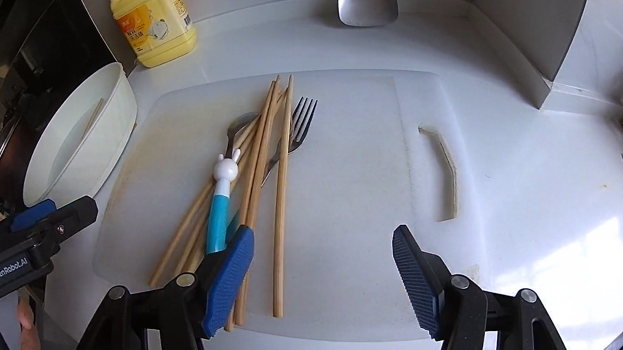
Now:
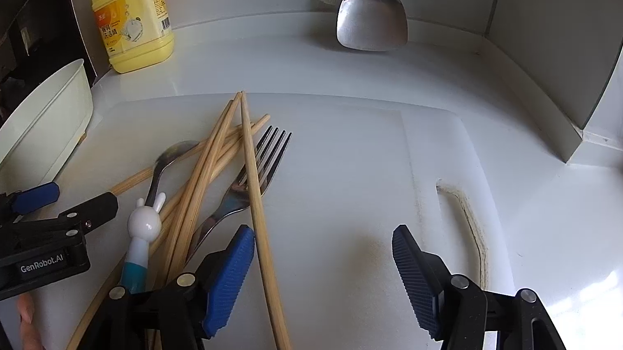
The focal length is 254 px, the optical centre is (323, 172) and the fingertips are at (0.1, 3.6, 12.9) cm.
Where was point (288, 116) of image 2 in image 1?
[309, 88]
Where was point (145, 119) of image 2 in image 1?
[197, 102]
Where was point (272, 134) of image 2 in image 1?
[303, 103]
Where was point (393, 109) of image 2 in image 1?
[387, 75]
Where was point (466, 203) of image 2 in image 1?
[442, 139]
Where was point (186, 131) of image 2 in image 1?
[239, 107]
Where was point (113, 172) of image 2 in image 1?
[181, 146]
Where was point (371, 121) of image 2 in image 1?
[371, 86]
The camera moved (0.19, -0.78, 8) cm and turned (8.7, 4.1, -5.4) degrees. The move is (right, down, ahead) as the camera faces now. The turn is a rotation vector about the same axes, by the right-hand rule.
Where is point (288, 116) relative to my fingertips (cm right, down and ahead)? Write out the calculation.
In image 1: (309, 88)
Lens distortion: too large to triangulate
Estimated depth ~ 19.6 cm
Right of the camera ~ -2.8 cm
Down from the camera ~ -4.5 cm
From the fingertips = (right, down, depth) - fingertips = (-2.8, -4.5, 19.6) - (0.1, 3.6, 12.9) = (-2.9, -8.1, 6.7) cm
Between the fingers? no
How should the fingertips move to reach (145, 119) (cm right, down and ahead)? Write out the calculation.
In image 1: (197, 102)
Lens distortion: too large to triangulate
Estimated depth ~ 20.2 cm
Right of the camera ~ -17.7 cm
Down from the camera ~ -5.2 cm
From the fingertips = (right, down, depth) - fingertips = (-17.7, -5.2, 20.2) - (0.1, 3.6, 12.9) = (-17.8, -8.8, 7.3) cm
Between the fingers? no
